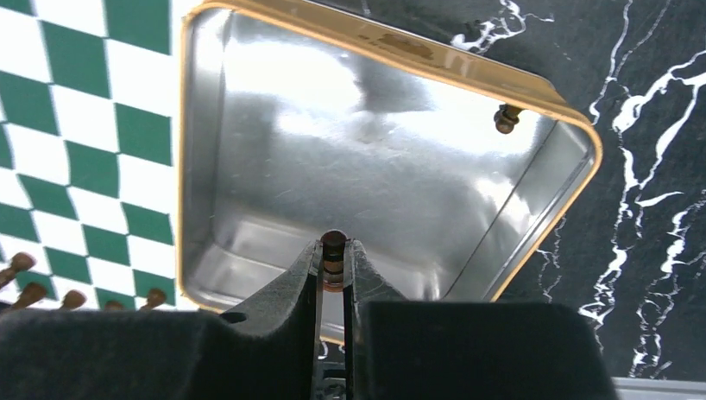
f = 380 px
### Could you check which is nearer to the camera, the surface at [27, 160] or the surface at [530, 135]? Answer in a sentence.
Looking at the surface at [27, 160] and the surface at [530, 135], the camera sits closer to the surface at [530, 135].

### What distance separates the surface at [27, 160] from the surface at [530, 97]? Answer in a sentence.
The direct distance between the surface at [27, 160] and the surface at [530, 97] works out to 12.4 inches.

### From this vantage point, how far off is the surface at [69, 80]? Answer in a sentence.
The surface at [69, 80] appears at a camera distance of 8.7 inches.

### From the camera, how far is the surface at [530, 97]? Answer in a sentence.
The depth of the surface at [530, 97] is 5.9 inches.

